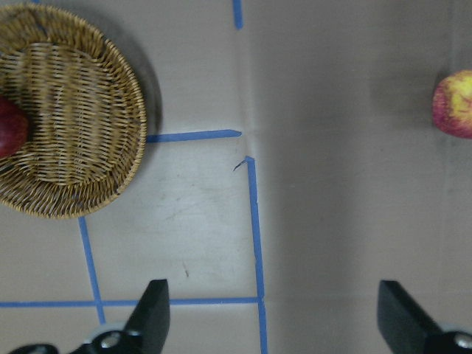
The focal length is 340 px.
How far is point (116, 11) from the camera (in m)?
0.389
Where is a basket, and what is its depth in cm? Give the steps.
Pixel: (64, 74)
Edge pixels: (73, 15), (73, 216)
Size in pixels = 216 - 15 = 201 px
Real size ~ 22.5 cm
Depth = focal length * real size / size in pixels = 340 * 22.5 / 201 = 38.1 cm
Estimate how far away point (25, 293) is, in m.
0.493
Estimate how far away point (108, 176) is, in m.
0.428
